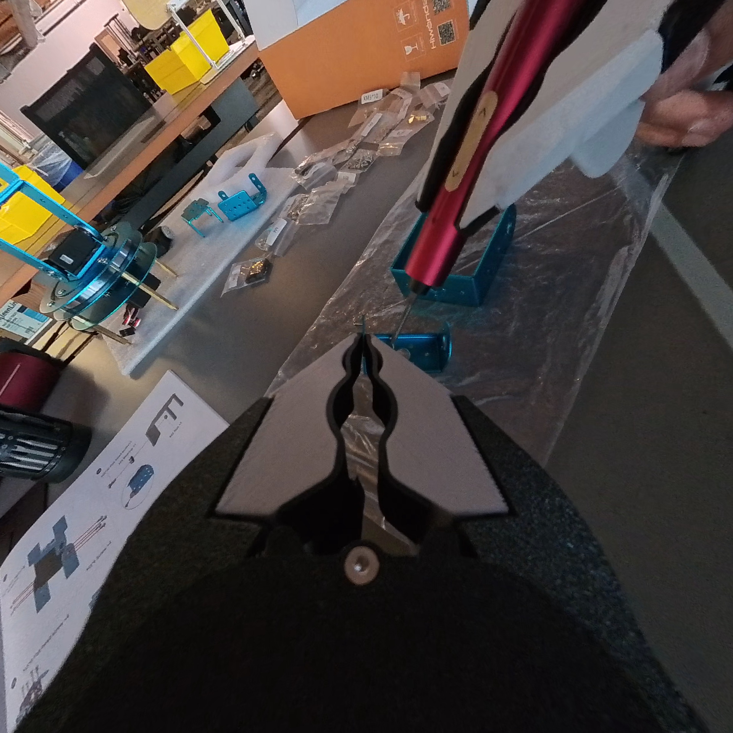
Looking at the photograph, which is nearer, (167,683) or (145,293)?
(167,683)

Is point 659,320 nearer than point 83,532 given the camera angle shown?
Yes

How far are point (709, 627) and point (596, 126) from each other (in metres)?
0.160

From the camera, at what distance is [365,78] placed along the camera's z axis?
14.98 inches

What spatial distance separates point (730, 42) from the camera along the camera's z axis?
9.6 centimetres

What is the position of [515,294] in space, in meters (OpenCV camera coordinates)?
(0.087, -0.042, 0.179)

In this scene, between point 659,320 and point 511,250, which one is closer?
point 659,320

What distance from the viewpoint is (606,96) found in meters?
0.089

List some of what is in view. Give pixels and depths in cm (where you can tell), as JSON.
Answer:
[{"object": "clear plastic sheet", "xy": [555, 357]}, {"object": "small blue metal bracket", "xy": [420, 351], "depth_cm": 16.1}, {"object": "orange box", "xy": [357, 51], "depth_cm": 36.0}, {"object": "larger blue U-bracket", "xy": [476, 281], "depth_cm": 17.0}, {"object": "screwdriver", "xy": [456, 178], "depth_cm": 11.7}]

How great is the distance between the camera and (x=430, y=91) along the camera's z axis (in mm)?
322

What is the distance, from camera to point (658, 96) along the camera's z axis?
4.01 inches

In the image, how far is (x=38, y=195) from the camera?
27.5 cm

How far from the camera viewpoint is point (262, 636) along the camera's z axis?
0.044m

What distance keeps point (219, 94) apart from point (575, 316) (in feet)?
4.240

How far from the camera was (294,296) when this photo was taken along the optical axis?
0.269 meters

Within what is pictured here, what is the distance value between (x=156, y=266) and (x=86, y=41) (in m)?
7.623

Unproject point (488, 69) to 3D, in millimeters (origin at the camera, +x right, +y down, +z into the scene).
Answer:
(44, -107, 111)

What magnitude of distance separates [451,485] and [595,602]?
0.029m
